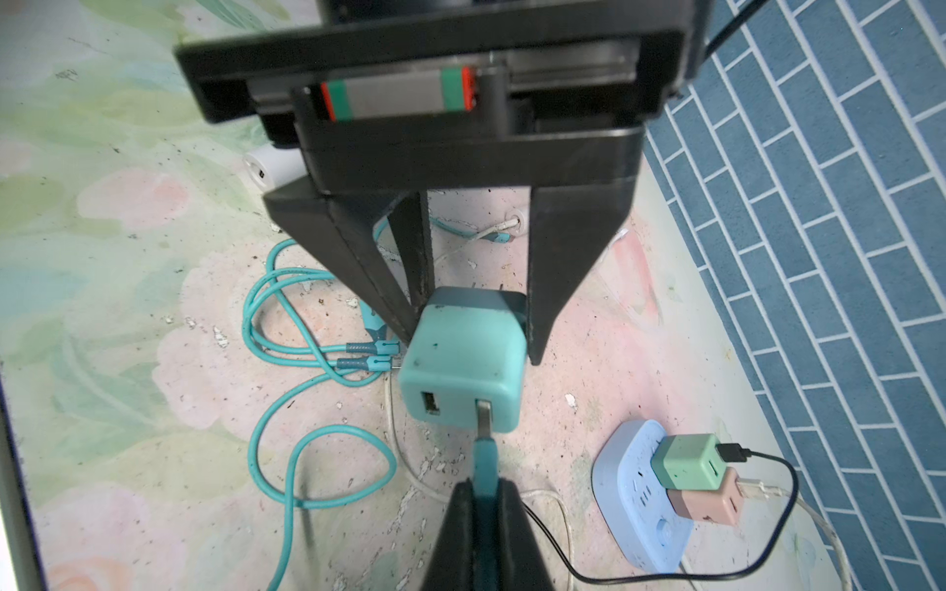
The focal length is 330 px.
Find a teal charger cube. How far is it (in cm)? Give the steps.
Location: (464, 360)
Endpoints: (407, 350), (525, 364)
Size in pixels = sqrt((525 - 407)**2 + (364 - 350)**2) = 119 px
True size ~ 4.0 cm
Distance from the camera = focal length * true size / size in pixels = 330 * 4.0 / 119 = 11.1 cm
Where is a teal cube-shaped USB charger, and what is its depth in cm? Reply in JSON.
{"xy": [688, 464], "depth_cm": 26.9}
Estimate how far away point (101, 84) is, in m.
0.185
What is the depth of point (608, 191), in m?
0.068
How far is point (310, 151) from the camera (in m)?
0.072
